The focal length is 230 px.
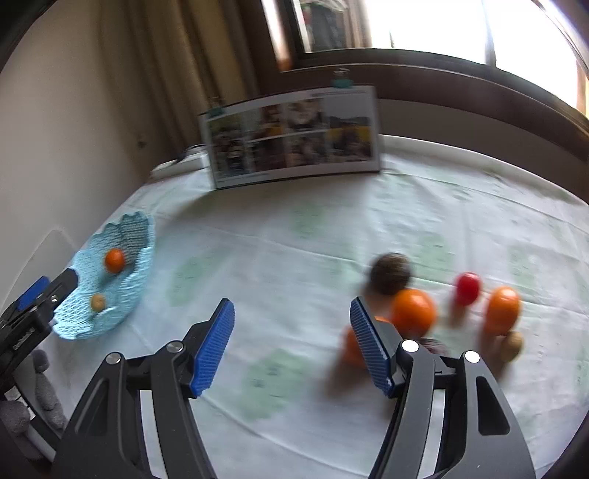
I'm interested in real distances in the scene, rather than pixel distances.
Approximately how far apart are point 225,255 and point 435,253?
23.5cm

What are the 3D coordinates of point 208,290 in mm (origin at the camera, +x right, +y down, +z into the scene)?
(-90, 51, 225)

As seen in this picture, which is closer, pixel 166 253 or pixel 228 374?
pixel 228 374

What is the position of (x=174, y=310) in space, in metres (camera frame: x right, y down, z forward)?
(-0.128, 0.074, 0.212)

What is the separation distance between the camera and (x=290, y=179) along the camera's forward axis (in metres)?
0.359

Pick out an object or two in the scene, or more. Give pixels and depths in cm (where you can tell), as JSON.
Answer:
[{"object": "small red fruit", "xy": [468, 288], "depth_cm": 14.6}, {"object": "orange", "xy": [414, 313], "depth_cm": 13.5}, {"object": "small brown fruit", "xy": [511, 346]}, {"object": "tablecloth", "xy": [294, 236], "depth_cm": 26.0}, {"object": "dark round fruit", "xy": [390, 273], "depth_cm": 17.5}]

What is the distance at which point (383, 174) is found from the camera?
321 millimetres

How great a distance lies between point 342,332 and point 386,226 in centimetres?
13.6

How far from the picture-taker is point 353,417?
0.387 feet

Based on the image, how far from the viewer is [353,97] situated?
0.923 ft

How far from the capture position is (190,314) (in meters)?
0.207

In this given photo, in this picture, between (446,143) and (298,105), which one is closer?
(298,105)

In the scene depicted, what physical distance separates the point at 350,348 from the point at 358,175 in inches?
10.63

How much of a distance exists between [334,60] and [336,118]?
548 mm

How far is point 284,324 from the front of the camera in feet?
0.602

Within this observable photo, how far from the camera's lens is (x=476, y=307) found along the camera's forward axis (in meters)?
0.148

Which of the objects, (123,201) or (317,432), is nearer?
(317,432)

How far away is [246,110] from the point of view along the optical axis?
31.5cm
